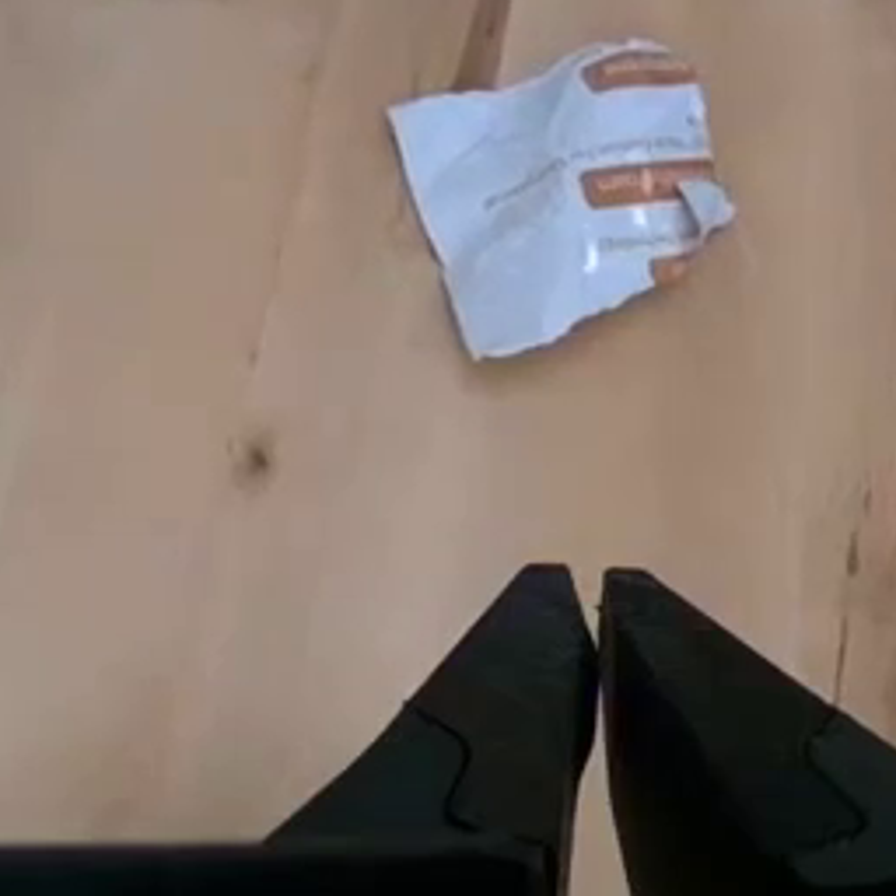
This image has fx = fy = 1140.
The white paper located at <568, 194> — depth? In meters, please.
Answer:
Roughly 0.270 meters.
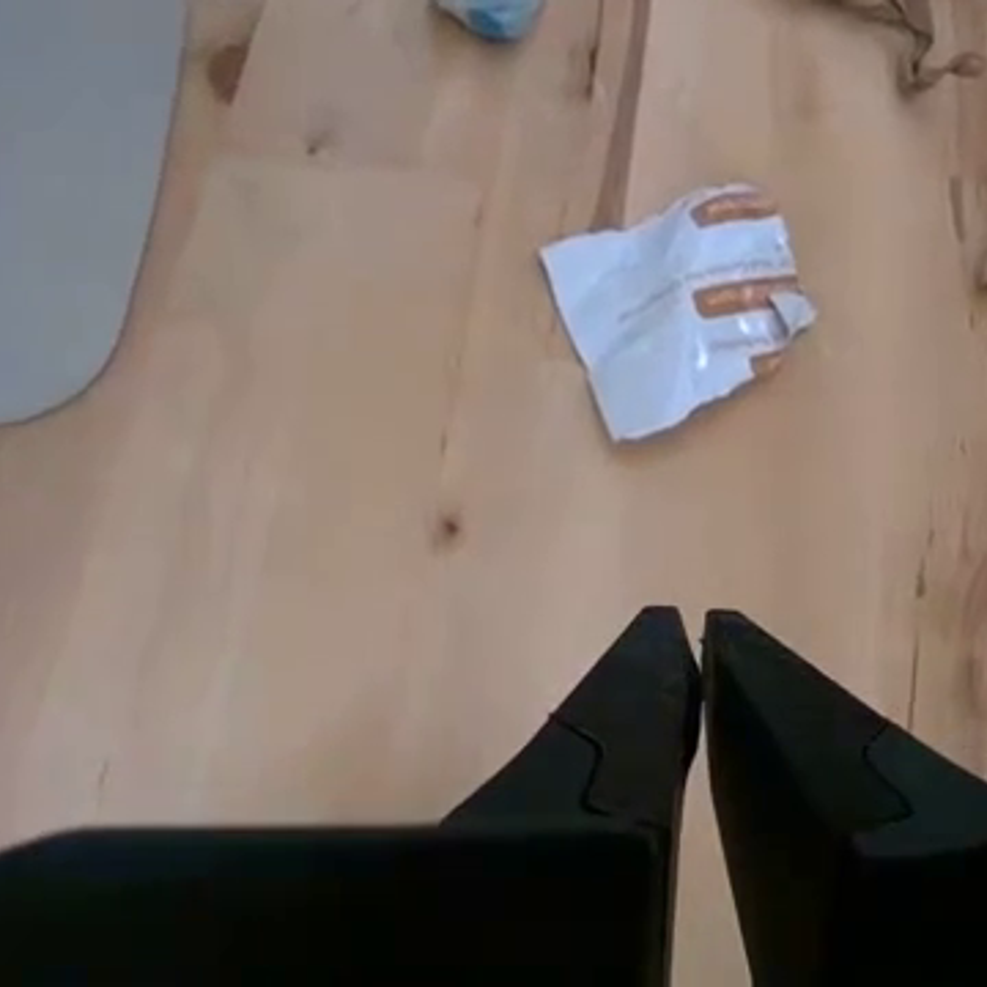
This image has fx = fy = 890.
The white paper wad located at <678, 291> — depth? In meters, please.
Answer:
Roughly 0.271 meters.
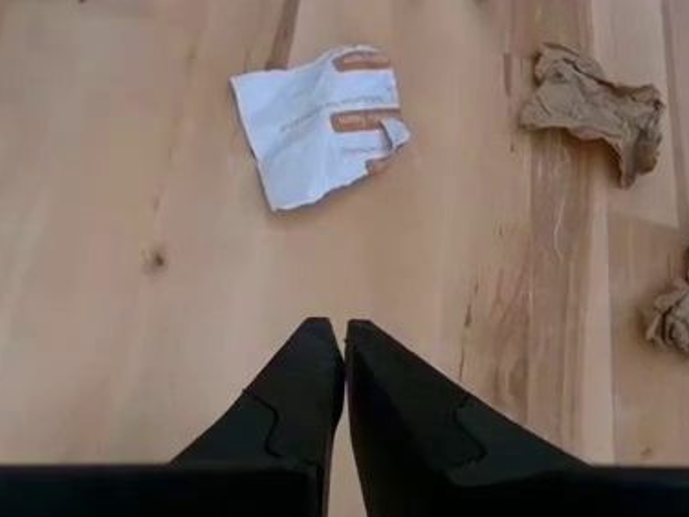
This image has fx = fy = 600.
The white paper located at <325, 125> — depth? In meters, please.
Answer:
Roughly 0.270 meters.
